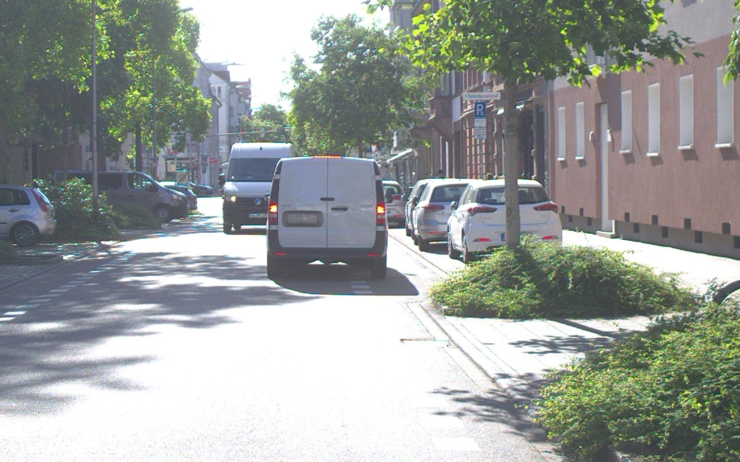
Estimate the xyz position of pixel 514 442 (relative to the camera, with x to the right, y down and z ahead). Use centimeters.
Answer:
(87, 127, 1044)

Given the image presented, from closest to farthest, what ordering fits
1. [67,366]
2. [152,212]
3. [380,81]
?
[67,366] < [152,212] < [380,81]

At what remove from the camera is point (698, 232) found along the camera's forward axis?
1292 inches

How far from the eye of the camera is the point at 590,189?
144ft

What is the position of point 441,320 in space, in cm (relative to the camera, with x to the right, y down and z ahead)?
(81, 102, 1964)

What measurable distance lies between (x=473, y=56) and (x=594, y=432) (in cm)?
1134

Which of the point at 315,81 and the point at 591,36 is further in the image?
the point at 315,81

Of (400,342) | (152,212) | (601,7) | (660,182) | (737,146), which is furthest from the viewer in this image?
(152,212)

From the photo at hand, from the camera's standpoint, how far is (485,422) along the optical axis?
11302 mm

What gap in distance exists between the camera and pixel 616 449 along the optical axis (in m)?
9.47

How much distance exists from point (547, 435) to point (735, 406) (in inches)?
71.3

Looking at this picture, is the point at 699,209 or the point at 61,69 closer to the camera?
the point at 699,209

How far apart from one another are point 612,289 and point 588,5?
332cm

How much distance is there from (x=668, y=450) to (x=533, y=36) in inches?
403

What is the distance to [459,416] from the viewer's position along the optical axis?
38.1ft

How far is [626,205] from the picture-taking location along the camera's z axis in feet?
128

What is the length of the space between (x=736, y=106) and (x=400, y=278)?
22.2ft

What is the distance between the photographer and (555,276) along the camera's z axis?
19623 millimetres

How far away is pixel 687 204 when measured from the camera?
108 feet

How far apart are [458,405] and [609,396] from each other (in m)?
2.62

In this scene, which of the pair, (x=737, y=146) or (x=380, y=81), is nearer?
(x=737, y=146)

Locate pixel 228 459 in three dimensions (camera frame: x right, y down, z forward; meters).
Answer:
(-0.78, 1.26, 9.52)

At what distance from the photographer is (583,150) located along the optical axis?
4518 centimetres
